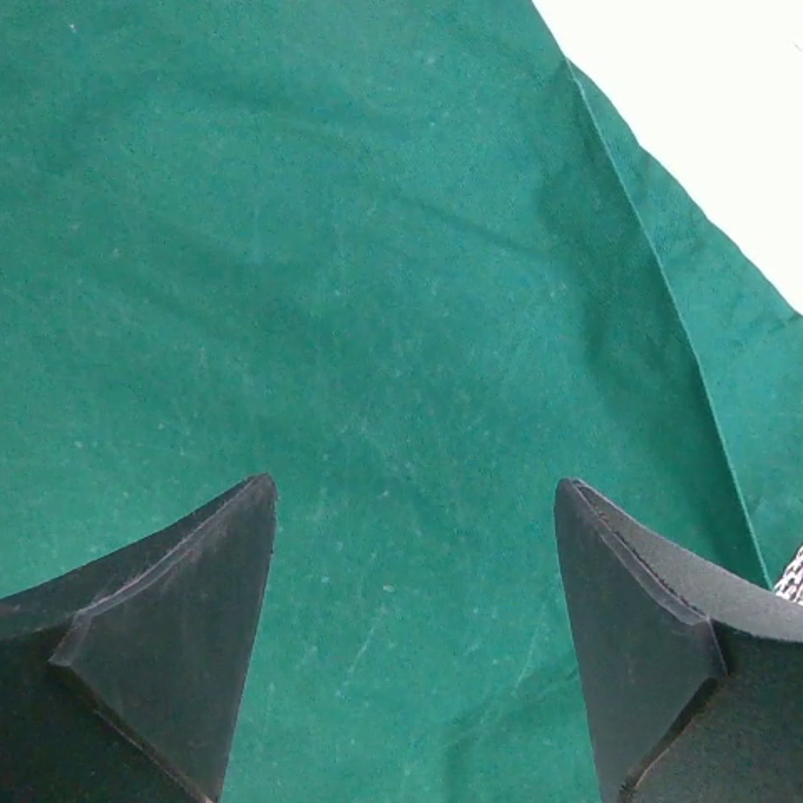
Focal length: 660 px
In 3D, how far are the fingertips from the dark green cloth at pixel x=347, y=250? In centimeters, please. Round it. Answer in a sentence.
The gap is 12 centimeters.

